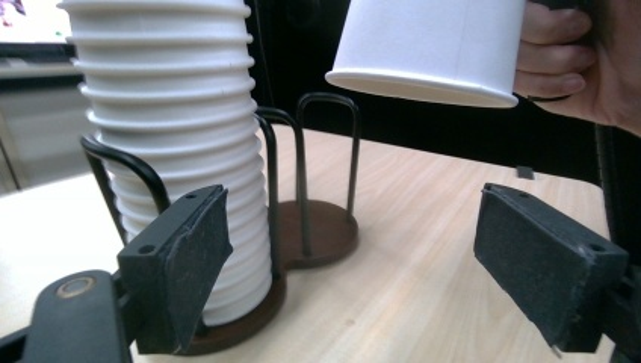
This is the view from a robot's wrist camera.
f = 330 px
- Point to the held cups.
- (431,46)
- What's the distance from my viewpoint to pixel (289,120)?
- 229 millimetres.
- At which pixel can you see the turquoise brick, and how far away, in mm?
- I can't tell, because I don't see any turquoise brick.
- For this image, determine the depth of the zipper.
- I can't find the zipper in this picture.
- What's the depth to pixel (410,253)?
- 297 millimetres.
